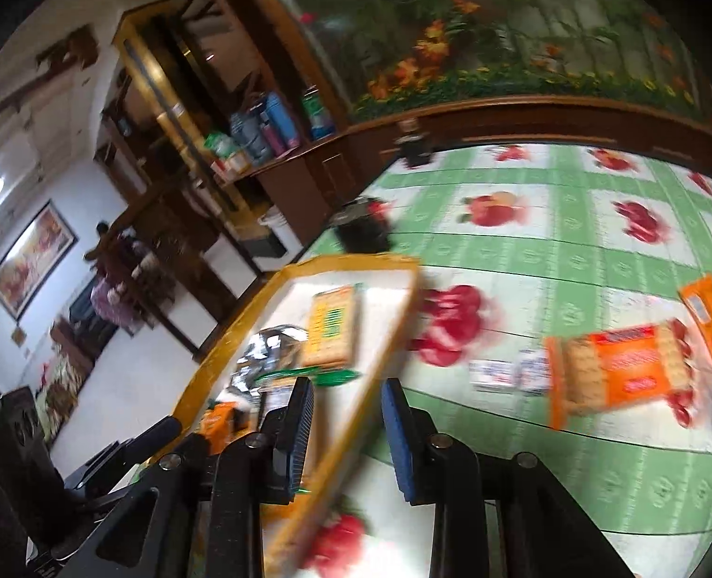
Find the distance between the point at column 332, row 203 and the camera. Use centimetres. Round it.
Roughly 152 centimetres
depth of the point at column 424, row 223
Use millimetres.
Roughly 368 millimetres
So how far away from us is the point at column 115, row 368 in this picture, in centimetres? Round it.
Roughly 231 centimetres
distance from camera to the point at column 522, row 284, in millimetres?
Roughly 234 millimetres
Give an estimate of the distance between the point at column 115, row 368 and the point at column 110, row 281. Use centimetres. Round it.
Roughly 98 centimetres
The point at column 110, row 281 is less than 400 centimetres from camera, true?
Yes
